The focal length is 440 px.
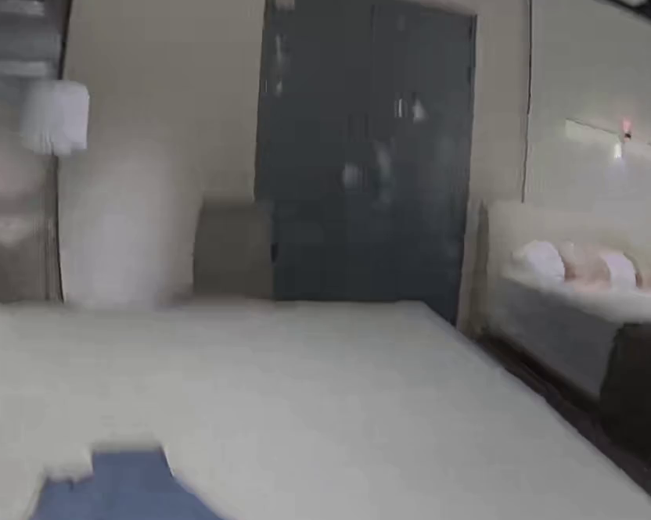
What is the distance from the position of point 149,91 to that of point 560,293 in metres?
2.756

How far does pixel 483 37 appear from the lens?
2.863 meters

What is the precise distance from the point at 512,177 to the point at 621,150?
1065mm

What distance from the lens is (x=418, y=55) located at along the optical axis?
2848 millimetres

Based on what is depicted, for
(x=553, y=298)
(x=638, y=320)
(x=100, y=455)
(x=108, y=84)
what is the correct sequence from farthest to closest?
(x=108, y=84)
(x=553, y=298)
(x=638, y=320)
(x=100, y=455)

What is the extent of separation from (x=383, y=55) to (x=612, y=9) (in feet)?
6.818

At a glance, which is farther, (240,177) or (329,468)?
(240,177)

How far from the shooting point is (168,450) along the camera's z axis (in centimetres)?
52.7

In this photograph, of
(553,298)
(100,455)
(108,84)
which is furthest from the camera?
(108,84)

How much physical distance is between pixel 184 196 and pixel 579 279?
8.354 ft

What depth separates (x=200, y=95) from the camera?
2760 millimetres

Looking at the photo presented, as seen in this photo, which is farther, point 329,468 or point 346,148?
point 346,148

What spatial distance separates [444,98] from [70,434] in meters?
2.971

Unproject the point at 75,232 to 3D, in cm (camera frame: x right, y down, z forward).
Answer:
(-169.7, -24.6, 275.8)

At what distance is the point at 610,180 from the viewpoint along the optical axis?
3.046 metres

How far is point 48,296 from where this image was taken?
2517 millimetres

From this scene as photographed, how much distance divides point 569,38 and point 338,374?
338.5 cm

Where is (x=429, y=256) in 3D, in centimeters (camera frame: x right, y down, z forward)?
(71.7, -3.3, 304.6)

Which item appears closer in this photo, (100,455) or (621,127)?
(100,455)

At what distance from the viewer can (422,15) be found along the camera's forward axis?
2.807 meters

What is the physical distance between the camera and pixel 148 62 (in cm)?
269.1

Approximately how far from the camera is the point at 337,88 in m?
2.839

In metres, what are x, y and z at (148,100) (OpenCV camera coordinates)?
(-1.158, -1.088, 2.724)
